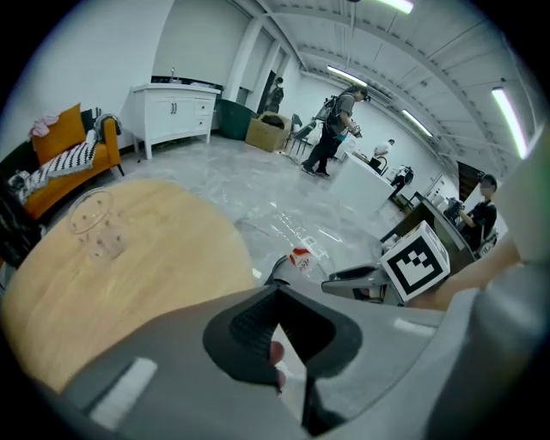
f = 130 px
Q1. Tell me the distance from the camera to the spot at (196, 295).
A1. 0.157 m

Q2. is the spot at (279, 149) nearer to camera compared to the spot at (220, 310)
(yes/no)
A2. no

Q3. How far apart, point to point, are the spot at (171, 247) and the spot at (257, 268)?
A3. 0.552 m

Q4. What distance separates the spot at (280, 186) from the camera?
A4. 1.417 m

Q5. How far into the scene is the spot at (257, 268), counting from the camera?
A5. 0.693 m

Q6. distance between the spot at (196, 295) and the spot at (279, 149)?
A6. 2.893 m

